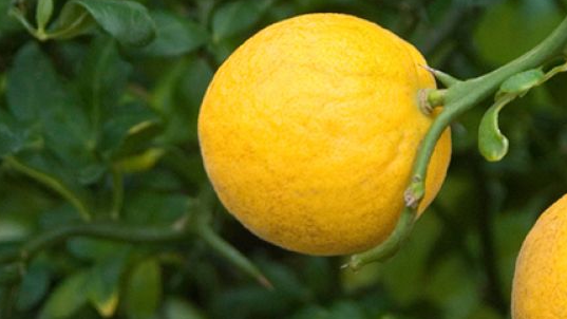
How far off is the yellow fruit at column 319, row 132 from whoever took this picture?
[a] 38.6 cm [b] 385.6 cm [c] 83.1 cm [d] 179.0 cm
a
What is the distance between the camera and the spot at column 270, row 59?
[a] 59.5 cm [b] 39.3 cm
b
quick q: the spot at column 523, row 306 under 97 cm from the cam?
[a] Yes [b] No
a
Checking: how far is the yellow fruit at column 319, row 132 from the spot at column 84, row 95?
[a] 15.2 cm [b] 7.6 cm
a
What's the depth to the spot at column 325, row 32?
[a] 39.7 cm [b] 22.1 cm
a
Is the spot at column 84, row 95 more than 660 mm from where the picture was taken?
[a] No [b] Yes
a
